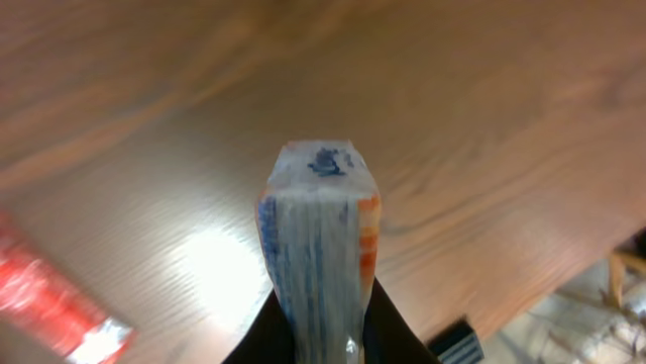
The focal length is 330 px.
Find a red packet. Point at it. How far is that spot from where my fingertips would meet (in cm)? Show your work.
Where the fingertips would meet: at (319, 301), depth ≈ 9.5 cm
Red packet: at (45, 307), depth ≈ 26.1 cm
Ahead = object depth − fingertip depth = 26.1 − 9.5 = 16.6 cm
Right of the fingertips ≈ -22.1 cm
Down from the fingertips ≈ 6.8 cm
Distance = √(ahead² + right² + down²) = √(16.6² + (-22.1)² + 6.8²) = 28.5 cm
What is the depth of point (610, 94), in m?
0.38
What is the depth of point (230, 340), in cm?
32.4
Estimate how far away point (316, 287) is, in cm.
6.1
